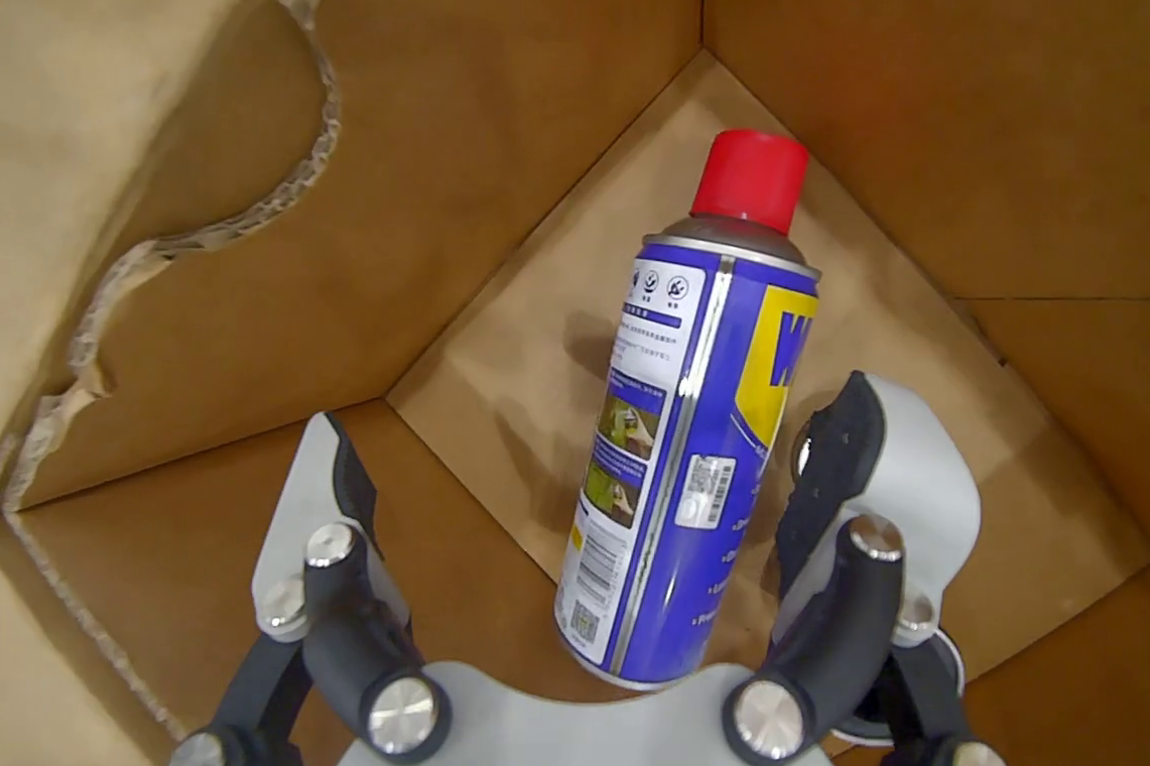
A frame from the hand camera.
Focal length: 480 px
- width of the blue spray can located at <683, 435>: 58 mm
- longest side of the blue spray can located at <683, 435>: 193 mm
